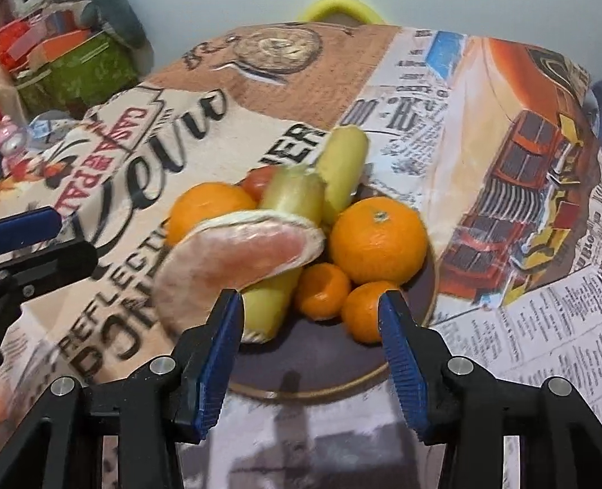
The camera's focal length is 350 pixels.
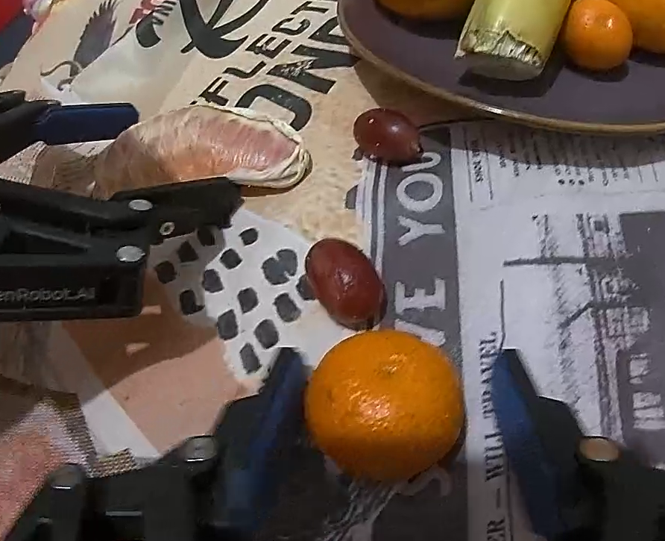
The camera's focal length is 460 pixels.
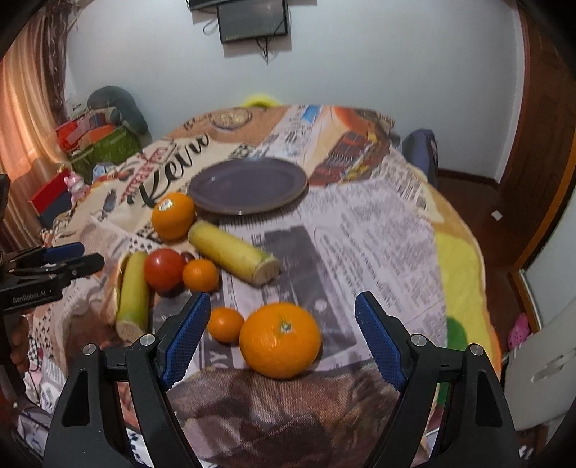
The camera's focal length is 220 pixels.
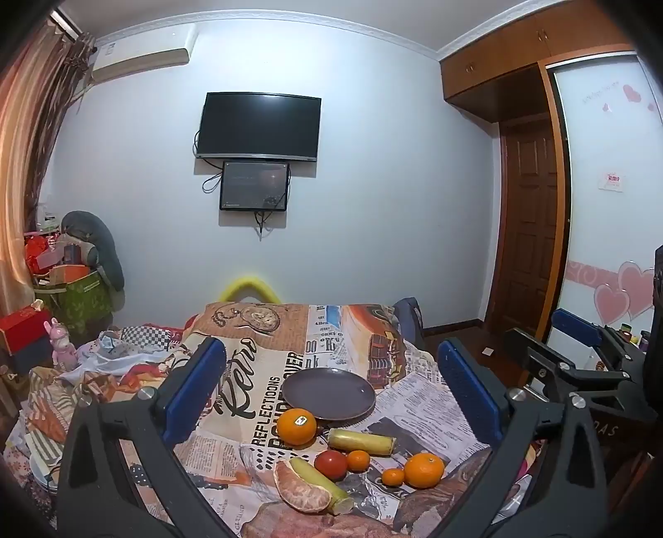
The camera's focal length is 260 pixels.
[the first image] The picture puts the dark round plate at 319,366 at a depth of 18.9 centimeters.
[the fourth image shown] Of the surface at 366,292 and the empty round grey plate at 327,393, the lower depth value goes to the empty round grey plate at 327,393.
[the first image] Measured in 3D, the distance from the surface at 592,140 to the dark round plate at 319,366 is 39.0 centimeters.
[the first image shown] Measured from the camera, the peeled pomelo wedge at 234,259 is 17.7 centimeters away.
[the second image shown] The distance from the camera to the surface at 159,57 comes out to 24.9 centimeters.
